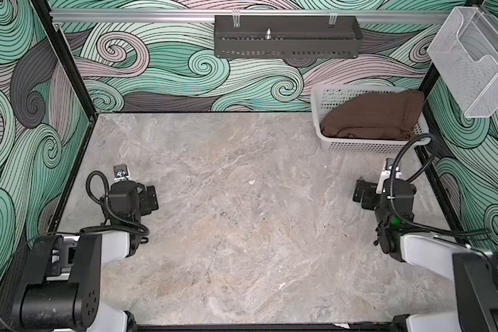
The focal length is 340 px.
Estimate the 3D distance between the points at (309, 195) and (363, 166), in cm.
22.6
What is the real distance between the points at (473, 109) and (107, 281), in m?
1.01
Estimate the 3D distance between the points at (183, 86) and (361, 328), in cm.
90.3
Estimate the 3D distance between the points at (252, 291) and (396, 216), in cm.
39.2
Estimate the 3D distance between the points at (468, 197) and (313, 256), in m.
0.51
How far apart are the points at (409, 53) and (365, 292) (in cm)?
76.2
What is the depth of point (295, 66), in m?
1.16
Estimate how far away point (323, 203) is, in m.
1.00
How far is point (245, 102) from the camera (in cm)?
126.6
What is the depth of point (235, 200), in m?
1.01
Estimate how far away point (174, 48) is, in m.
1.10
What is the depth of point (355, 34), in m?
0.96
